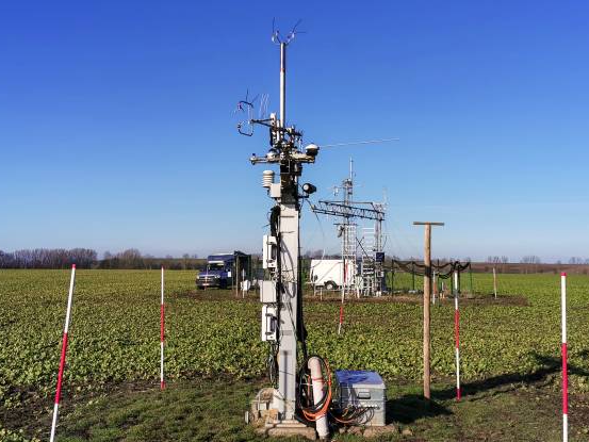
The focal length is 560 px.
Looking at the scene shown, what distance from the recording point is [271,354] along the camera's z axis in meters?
9.55

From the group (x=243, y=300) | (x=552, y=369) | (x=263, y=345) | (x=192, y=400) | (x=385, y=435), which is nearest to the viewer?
(x=385, y=435)

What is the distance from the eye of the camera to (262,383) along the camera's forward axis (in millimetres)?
12316

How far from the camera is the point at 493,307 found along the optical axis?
31.7m

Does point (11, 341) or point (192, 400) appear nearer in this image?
point (192, 400)

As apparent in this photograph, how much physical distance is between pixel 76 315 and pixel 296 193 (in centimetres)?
2046

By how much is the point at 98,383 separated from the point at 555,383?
10.2m

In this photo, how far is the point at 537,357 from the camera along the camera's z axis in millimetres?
15834

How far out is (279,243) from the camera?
8947mm

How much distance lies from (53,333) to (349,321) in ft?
38.4

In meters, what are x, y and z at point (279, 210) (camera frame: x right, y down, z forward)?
(-0.24, -0.17, 9.00)

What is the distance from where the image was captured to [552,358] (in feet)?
51.7

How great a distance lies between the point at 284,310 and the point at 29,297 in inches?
1319

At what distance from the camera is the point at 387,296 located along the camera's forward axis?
3637cm

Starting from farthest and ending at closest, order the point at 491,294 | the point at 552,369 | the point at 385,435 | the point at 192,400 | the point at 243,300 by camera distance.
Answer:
the point at 491,294
the point at 243,300
the point at 552,369
the point at 192,400
the point at 385,435

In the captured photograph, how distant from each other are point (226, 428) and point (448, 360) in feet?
26.9

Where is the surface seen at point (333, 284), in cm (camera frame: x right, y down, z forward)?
(304, 493, 4283)

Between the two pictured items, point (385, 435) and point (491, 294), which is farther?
point (491, 294)

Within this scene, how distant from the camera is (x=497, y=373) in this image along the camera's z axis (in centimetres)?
1363

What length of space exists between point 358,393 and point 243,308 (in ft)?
68.4

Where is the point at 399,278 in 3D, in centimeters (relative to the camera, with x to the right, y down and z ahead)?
(1258, 687, 6624)

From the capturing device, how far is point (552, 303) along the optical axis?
115 ft

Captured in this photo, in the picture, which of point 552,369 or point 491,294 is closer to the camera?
point 552,369
